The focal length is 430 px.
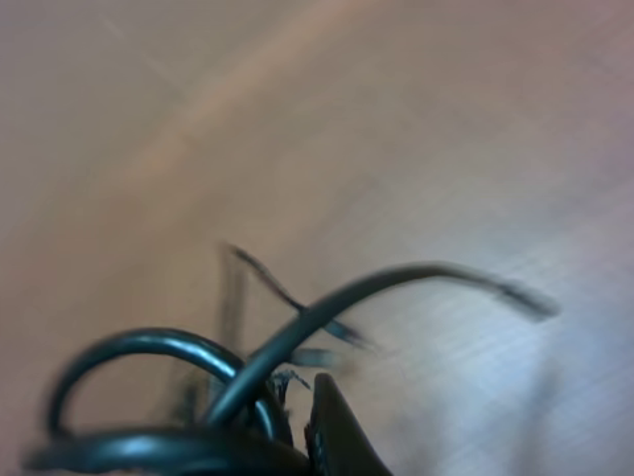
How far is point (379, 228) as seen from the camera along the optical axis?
1.069 ft

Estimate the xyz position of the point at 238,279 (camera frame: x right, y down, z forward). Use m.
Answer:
(-0.068, 0.036, 0.371)

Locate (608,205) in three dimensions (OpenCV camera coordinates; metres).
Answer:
(0.176, -0.020, 0.261)

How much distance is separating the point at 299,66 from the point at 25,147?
0.348m

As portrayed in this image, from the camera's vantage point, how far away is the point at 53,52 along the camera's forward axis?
0.436 m

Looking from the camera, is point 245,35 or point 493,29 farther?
point 245,35

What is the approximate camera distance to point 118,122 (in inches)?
20.60

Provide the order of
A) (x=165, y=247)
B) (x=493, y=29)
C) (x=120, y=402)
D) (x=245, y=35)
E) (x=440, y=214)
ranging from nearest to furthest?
(x=440, y=214), (x=493, y=29), (x=120, y=402), (x=165, y=247), (x=245, y=35)

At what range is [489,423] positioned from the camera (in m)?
0.250

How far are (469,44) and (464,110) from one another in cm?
6.3

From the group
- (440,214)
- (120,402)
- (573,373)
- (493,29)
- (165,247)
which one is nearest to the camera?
(573,373)

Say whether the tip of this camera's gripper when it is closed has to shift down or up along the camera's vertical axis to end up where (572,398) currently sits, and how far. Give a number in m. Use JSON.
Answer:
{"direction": "down", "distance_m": 0.053}

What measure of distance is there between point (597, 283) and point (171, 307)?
1.097 feet

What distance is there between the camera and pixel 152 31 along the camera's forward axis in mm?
454

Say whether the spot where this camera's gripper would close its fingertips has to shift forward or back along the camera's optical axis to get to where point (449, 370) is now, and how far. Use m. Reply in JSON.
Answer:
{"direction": "forward", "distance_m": 0.174}

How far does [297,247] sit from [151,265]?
0.558 feet

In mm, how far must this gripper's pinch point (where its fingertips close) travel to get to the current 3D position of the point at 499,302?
210

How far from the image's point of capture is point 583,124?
28.4cm

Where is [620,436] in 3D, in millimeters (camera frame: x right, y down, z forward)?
(155, 102, 222)

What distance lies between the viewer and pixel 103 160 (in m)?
0.540

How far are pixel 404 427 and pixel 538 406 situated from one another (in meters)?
0.078

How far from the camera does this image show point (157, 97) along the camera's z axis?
51.7cm

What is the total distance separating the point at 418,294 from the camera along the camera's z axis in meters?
0.295

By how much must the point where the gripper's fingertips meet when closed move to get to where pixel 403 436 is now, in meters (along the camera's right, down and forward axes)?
(0.056, 0.090, 0.173)

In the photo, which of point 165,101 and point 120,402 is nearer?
point 120,402

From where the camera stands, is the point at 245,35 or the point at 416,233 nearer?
the point at 416,233

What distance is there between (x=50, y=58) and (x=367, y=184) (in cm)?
36.5
